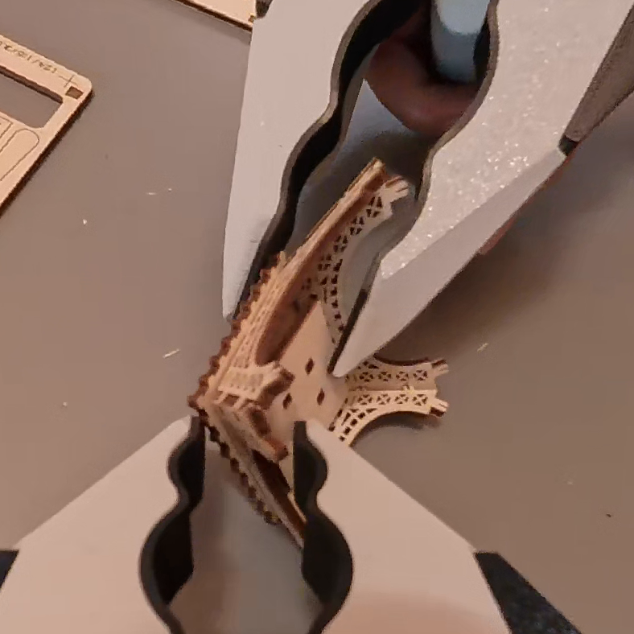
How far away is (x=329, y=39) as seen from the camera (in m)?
0.162

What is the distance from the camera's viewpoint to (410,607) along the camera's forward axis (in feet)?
0.265

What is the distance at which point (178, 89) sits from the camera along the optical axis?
23.8cm

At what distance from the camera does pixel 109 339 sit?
0.175 metres

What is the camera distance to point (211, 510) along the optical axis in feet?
0.510

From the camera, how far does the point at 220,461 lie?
0.165 m

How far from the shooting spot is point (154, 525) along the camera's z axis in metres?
0.093

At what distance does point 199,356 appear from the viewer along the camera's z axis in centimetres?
18.1

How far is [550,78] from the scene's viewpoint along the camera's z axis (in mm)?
157
